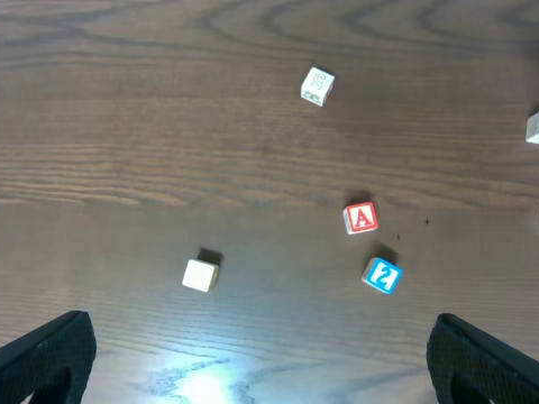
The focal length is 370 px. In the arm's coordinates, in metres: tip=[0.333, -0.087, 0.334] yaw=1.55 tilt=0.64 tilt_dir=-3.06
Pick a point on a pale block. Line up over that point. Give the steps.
Pale block: pixel (201, 271)
Going straight down, the gripper lands at: (277, 281)
Offset right in the image: about -0.085 m
Offset up in the image: about 0.012 m
Image right, in the arm's axes = (cos(yaw), sin(yaw)) = (cos(1.55), sin(1.55)) = (0.021, 1.000)
Image up, in the arm's axes = (-sin(yaw), cos(yaw)) = (-1.000, 0.021)
Move = offset right * image right + offset up * image up = -0.085 * (0.021, 1.000) + 0.012 * (-1.000, 0.021) = (-0.014, -0.085) m
Goal = tip + move = (0.333, -0.087) + (-0.014, -0.085) = (0.319, -0.172) m
Distance to move = sqrt((-0.014)^2 + (-0.085)^2) = 0.086 m
Already lined up (within 0.02 m)? 0.086 >= 0.02, so no
